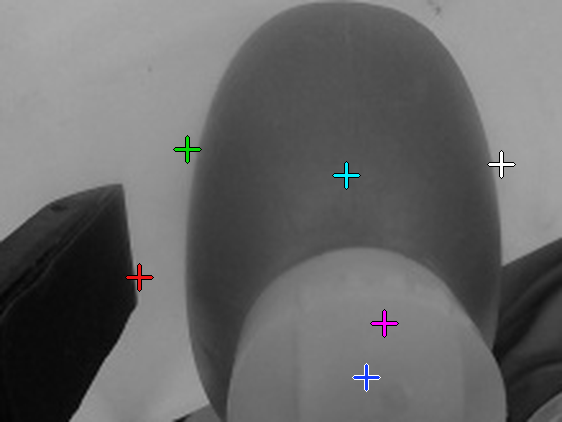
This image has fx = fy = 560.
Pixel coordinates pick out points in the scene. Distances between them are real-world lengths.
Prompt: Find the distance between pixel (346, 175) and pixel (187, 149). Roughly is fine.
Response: Roughly 19 cm

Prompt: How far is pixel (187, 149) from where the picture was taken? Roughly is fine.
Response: Roughly 25 cm

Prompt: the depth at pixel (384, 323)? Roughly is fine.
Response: Roughly 6 cm

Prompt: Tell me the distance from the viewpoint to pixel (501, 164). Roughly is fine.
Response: Roughly 25 cm

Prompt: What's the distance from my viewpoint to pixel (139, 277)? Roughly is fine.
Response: Roughly 26 cm

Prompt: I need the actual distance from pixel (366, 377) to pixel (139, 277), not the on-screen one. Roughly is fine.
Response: Roughly 22 cm

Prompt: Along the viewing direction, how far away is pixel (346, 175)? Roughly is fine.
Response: Roughly 7 cm

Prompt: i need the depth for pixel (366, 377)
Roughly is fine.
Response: Roughly 6 cm

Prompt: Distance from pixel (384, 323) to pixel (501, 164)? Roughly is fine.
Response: Roughly 21 cm

